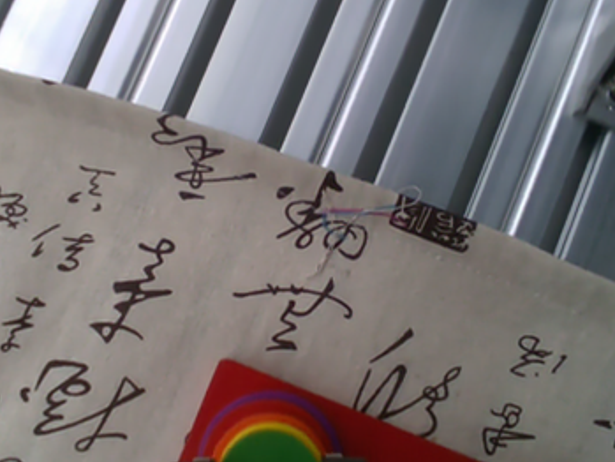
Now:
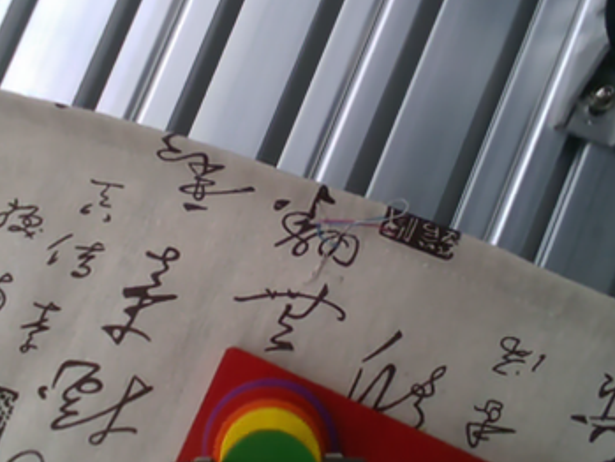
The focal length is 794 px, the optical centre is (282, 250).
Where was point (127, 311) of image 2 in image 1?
[118, 307]
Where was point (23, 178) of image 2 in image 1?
[7, 164]
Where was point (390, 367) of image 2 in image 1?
[400, 368]
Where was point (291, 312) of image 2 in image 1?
[294, 309]
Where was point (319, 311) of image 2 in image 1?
[324, 307]
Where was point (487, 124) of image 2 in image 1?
[501, 110]
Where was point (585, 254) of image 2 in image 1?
[607, 248]
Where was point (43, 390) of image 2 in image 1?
[25, 392]
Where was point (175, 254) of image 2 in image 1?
[170, 246]
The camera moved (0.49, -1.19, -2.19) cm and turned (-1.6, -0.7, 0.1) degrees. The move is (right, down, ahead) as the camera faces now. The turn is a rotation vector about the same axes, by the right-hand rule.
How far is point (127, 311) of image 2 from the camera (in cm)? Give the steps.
Match in image 1: (118, 307)
Lens distortion: small
With the camera's turn undone = (118, 307) rotated by (1.6, 0.7, -0.1) degrees = (128, 285)
Parallax in y = 285 - 311 = -26 px
Pixels from centre = 285 - 250 = 35 px
Depth = (focal length * move down - pixels from centre * move ahead) / parallax = (794 * (-1.19) - 35 * (-2.19)) / (-26) = (-944.86 - (-76.65)) / (-26) = -868.21 / (-26) = 33.4 cm
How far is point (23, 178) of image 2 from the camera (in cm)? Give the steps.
Match in image 1: (7, 164)
Lens distortion: small
With the camera's turn undone = (7, 164) rotated by (1.6, 0.7, -0.1) degrees = (17, 142)
Parallax in y = 142 - 178 = -36 px
Pixels from centre = 142 - 250 = -108 px
Depth = (focal length * move down - pixels from centre * move ahead) / parallax = (794 * (-1.19) - (-108) * (-2.19)) / (-36) = (-944.86 - 236.52) / (-36) = -1181.38 / (-36) = 32.8 cm
